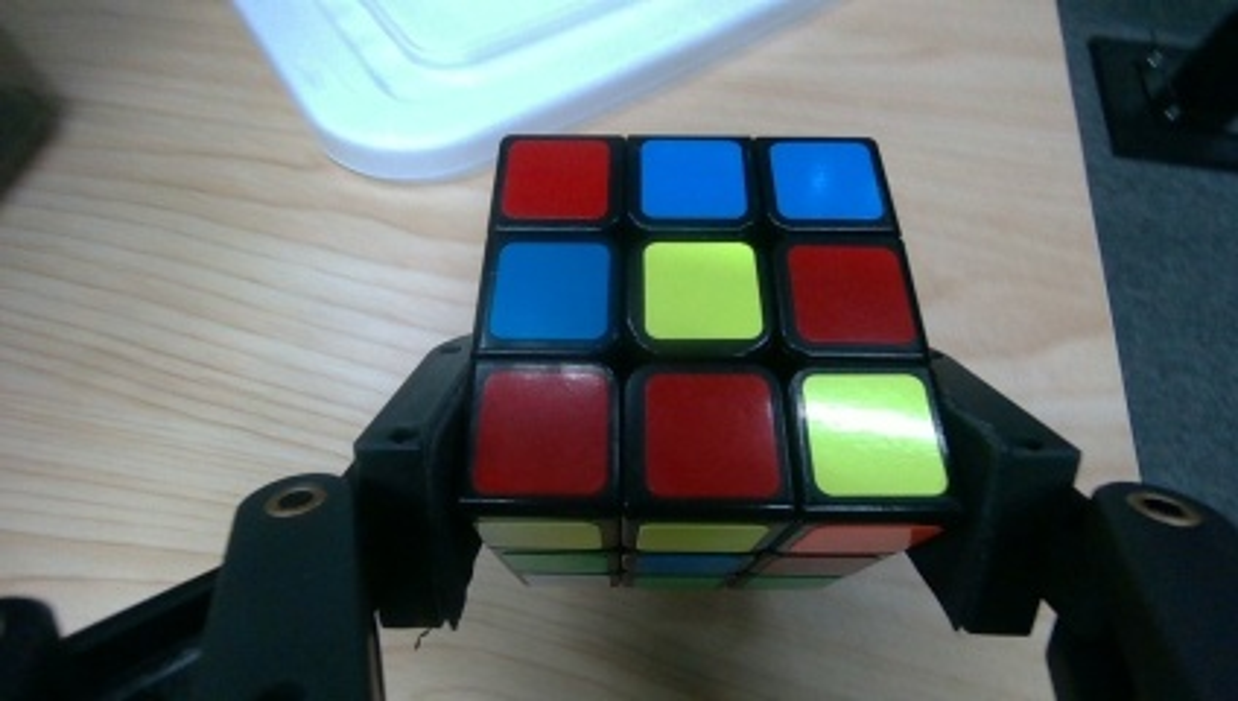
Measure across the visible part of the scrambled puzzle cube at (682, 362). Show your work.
Real size ≈ 5.2 cm
Opposite edges: (477, 362), (927, 362)
Size in the image = 927 − 477 = 450 px
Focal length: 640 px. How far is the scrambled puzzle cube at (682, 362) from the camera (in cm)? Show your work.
Depth = focal length × real size ÷ size in the image = 640 × 5.2 ÷ 450 = 7.4 cm
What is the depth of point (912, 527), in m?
0.068
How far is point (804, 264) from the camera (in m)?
0.079
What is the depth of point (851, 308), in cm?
7.6
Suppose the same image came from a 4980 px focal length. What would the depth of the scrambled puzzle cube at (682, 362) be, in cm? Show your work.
Depth = focal length × real size ÷ size in the image = 4980 × 5.2 ÷ 450 = 57.5 cm
